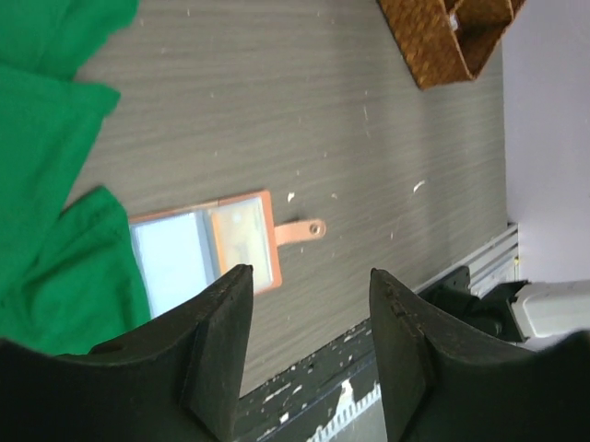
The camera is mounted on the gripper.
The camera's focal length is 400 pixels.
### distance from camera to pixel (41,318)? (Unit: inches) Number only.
11.1

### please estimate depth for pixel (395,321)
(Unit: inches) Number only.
3.8

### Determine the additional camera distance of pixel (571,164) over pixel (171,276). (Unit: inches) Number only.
12.5

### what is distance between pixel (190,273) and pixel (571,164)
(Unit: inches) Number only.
26.5

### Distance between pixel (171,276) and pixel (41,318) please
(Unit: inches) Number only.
3.9

